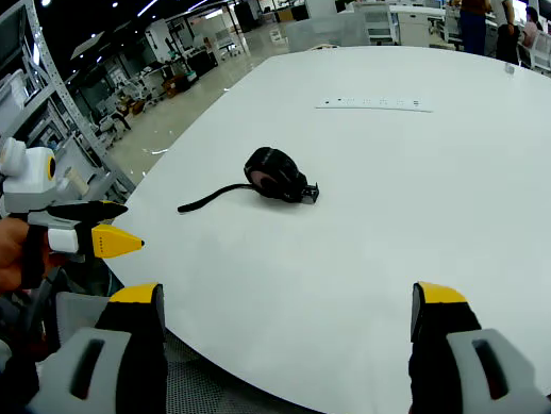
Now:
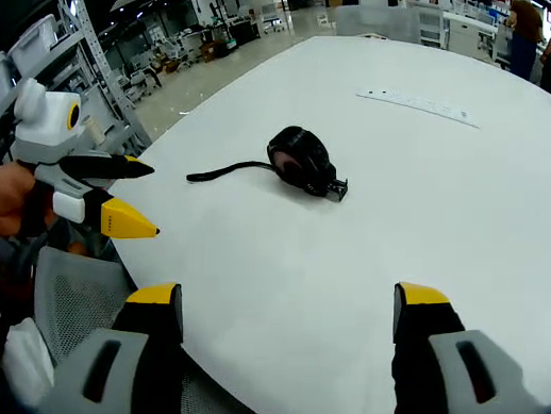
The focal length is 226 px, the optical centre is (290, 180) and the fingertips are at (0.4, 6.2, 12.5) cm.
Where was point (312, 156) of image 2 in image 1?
[283, 170]
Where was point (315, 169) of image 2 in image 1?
[288, 180]
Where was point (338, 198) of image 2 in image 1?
[312, 200]
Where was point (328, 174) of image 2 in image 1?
[299, 181]
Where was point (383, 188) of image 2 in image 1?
[351, 186]
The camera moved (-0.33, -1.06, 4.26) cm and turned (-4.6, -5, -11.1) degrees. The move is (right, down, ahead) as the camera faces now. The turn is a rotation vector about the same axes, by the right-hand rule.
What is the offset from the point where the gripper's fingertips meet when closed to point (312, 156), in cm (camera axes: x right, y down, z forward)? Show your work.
Match in image 1: (283, 170)
Lens distortion: small
With the camera's turn undone = (283, 170) rotated by (4.6, 5, 11.1) degrees = (306, 153)
Parallax in x = 306 - 312 = -6 px, too small to triangulate
Depth by eye: about 27.2 cm
Right of the camera = (x - centre x) * depth / focal length = (312 - 290) * 27.2 / 226 = 2.6 cm
Down from the camera = (y - centre y) * depth / focal length = (156 - 180) * 27.2 / 226 = -2.9 cm
From the fingertips = (right, down, depth) - fingertips = (2.6, -2.9, 27.2) - (0.4, 6.2, 12.5) = (2.2, -9.1, 14.7) cm
Between the fingers? no
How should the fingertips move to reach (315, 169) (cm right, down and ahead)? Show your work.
Match in image 1: (288, 180)
Lens distortion: small
With the camera's turn undone = (288, 180) rotated by (4.6, 5, 11.1) degrees = (309, 163)
Parallax in x = 309 - 315 = -6 px, too small to triangulate
Depth by eye: about 27.9 cm
Right of the camera = (x - centre x) * depth / focal length = (315 - 290) * 27.9 / 226 = 3.1 cm
Down from the camera = (y - centre y) * depth / focal length = (169 - 180) * 27.9 / 226 = -1.4 cm
From the fingertips = (right, down, depth) - fingertips = (3.1, -1.4, 27.9) - (0.4, 6.2, 12.5) = (2.7, -7.6, 15.4) cm
Between the fingers? no
